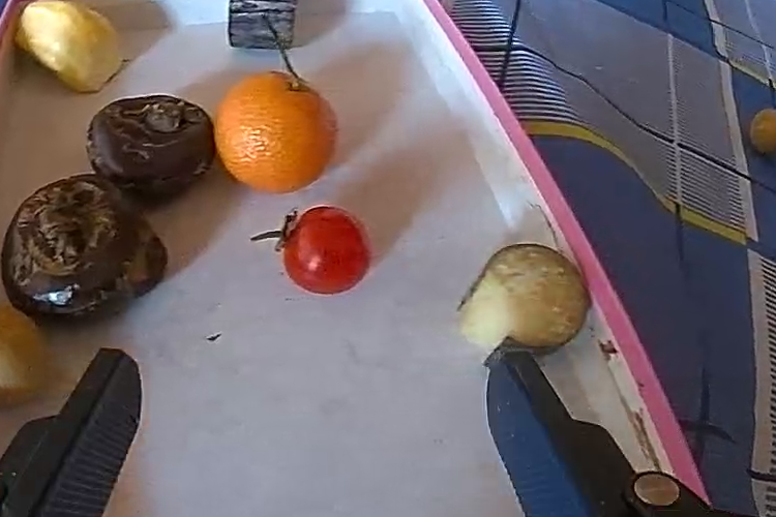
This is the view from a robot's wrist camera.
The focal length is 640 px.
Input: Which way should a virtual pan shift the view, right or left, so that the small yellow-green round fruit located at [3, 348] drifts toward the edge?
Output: Right.
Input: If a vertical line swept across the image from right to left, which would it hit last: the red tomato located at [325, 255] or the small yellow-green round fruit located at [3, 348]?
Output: The small yellow-green round fruit.
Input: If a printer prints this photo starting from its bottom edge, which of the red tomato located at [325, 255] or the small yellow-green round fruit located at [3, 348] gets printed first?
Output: The small yellow-green round fruit.
